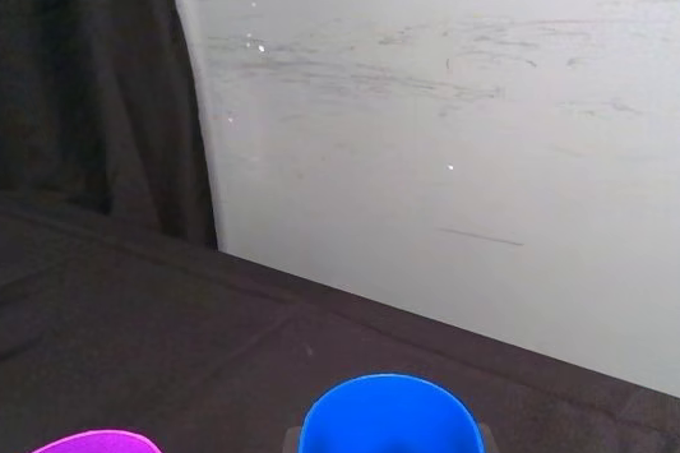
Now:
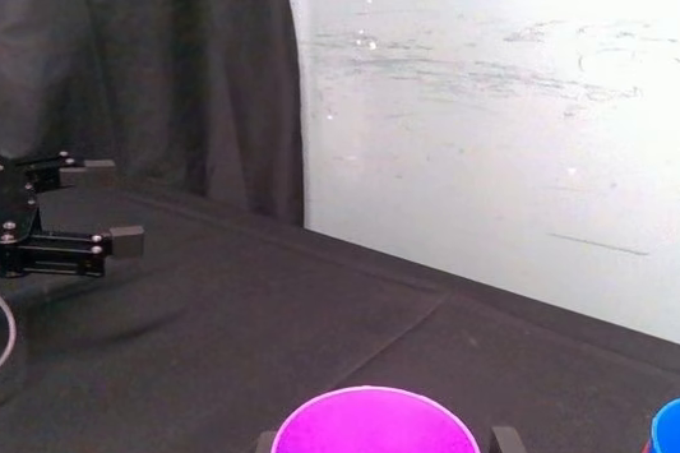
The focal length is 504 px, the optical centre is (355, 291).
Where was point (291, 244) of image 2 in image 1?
[167, 258]
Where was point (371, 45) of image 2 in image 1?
[260, 48]
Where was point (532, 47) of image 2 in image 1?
[404, 50]
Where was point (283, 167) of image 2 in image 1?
[187, 172]
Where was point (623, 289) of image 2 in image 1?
[506, 278]
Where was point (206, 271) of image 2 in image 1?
[73, 293]
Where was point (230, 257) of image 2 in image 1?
[101, 276]
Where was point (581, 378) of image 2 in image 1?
hidden
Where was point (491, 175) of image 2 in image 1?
[381, 173]
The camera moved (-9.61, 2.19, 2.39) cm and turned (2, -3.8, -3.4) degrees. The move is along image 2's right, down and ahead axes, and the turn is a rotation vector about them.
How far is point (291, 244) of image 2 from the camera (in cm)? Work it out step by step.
In image 1: (167, 258)
Lens distortion: small
Corrected for the turn = (167, 258) rotated by (-2, 3.8, 3.4) degrees = (206, 266)
Parallax in x = 206 − 291 = -85 px
Pixels from centre = 206 − 355 = -149 px
Depth = (focal length × move right − pixels from centre × move ahead) ÷ parallax = (504 × (-9.61) − (-149) × 2.39) ÷ (-85) = (-4843.44 − (-356.11)) ÷ (-85) = -4487.33 ÷ (-85) = 52.8 cm
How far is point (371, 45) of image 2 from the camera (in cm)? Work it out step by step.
In image 1: (260, 48)
Lens distortion: small
Corrected for the turn = (260, 48) rotated by (-2, 3.8, 3.4) degrees = (309, 67)
Parallax in x = 309 − 371 = -62 px
Pixels from centre = 309 − 355 = -46 px
Depth = (focal length × move right − pixels from centre × move ahead) ÷ parallax = (504 × (-9.61) − (-46) × 2.39) ÷ (-62) = (-4843.44 − (-109.94)) ÷ (-62) = -4733.5 ÷ (-62) = 76.3 cm
